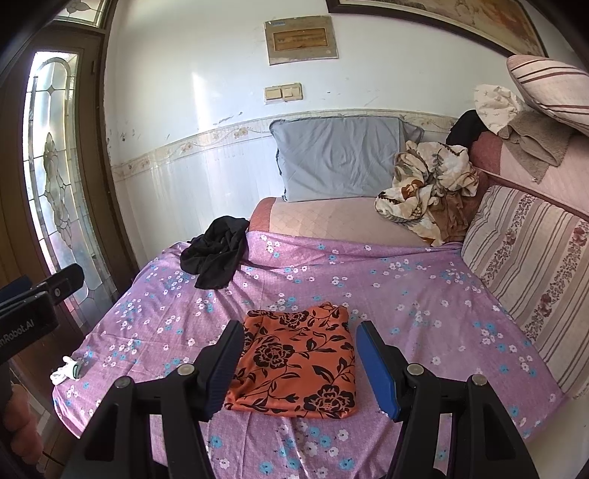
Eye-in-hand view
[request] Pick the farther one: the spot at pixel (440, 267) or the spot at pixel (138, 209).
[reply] spot at pixel (138, 209)
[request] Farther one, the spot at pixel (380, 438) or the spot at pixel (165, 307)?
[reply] spot at pixel (165, 307)
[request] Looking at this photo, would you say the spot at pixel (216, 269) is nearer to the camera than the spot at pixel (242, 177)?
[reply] Yep.
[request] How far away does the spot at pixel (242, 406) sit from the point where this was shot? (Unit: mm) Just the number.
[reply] 311
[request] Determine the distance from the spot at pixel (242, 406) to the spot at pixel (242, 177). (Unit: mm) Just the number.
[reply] 970
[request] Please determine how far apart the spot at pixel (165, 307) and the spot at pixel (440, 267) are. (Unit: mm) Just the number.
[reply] 948
